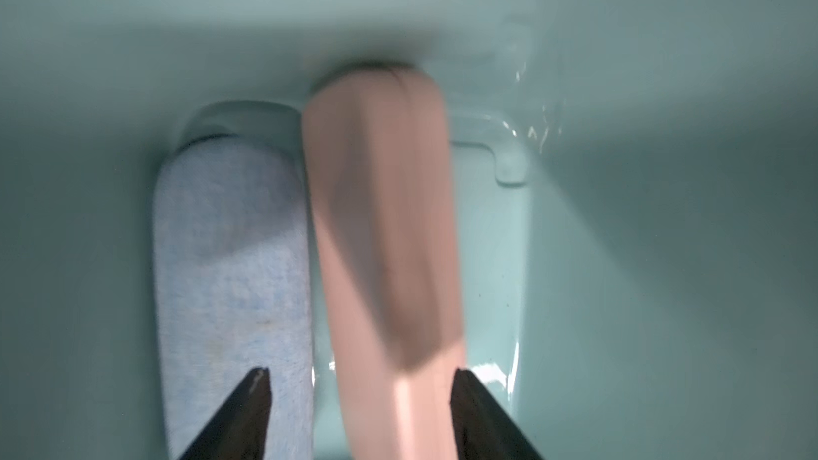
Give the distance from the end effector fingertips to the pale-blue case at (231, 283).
The fingertips are 6.5 cm from the pale-blue case at (231, 283).
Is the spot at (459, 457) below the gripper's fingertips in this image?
Yes.
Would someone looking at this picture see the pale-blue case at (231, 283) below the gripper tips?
No.
